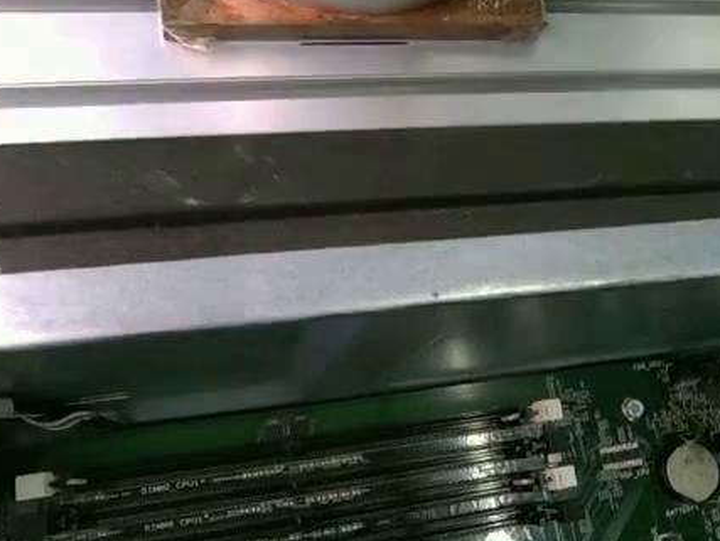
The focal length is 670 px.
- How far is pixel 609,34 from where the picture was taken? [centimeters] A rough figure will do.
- Somewhere near 30 centimeters.
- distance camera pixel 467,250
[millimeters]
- About 67 millimeters from the camera.
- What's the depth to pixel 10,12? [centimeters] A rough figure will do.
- Roughly 25 centimeters from the viewpoint.
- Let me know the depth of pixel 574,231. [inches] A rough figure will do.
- 3 inches from the camera.
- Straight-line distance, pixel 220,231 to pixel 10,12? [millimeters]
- They're about 241 millimeters apart.
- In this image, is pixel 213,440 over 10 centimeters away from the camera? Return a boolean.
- True
